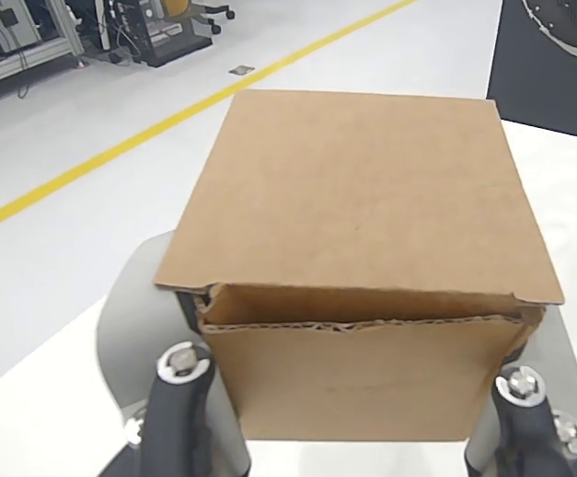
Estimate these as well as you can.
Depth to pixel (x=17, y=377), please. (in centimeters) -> 38.9 centimeters
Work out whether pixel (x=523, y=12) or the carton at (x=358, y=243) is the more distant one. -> pixel (x=523, y=12)
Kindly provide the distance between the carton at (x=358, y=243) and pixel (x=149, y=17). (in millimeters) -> 3058 millimeters
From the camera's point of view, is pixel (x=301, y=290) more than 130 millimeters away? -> no
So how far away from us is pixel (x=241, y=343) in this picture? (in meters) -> 0.096 meters
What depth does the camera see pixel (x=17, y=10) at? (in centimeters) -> 267.4 centimeters
